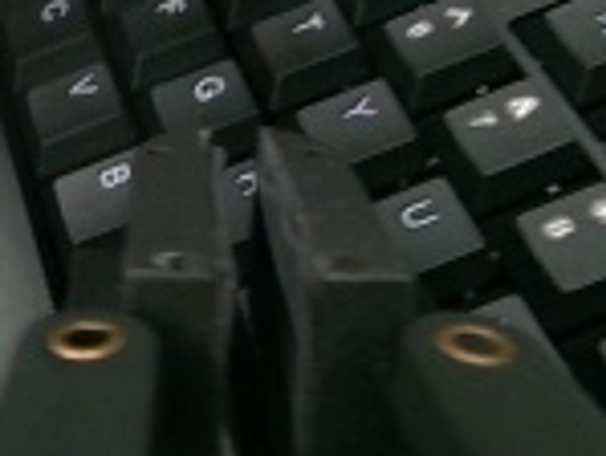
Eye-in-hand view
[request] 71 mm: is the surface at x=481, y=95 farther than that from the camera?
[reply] Yep.
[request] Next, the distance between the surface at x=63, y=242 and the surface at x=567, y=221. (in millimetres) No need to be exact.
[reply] 70
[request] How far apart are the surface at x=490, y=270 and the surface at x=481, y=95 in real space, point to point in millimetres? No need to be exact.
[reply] 30
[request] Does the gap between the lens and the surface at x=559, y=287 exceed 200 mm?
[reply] Nope.
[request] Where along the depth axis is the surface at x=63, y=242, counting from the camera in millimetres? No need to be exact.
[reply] 130
